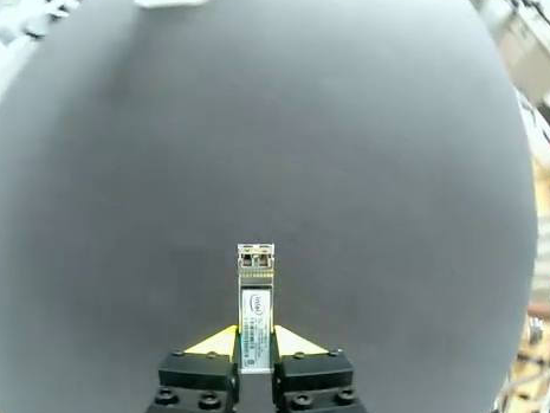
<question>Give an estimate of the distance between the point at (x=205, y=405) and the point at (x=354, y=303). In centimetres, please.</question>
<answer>8.8 cm</answer>
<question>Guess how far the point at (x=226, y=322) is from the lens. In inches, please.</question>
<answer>4.4 in</answer>
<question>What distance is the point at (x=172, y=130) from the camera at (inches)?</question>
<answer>5.4 in</answer>
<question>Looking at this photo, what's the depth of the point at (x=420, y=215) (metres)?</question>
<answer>0.131 m</answer>
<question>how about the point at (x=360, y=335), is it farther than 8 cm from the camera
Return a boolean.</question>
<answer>true</answer>
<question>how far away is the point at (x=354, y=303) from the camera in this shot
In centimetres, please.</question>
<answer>11.7 cm</answer>
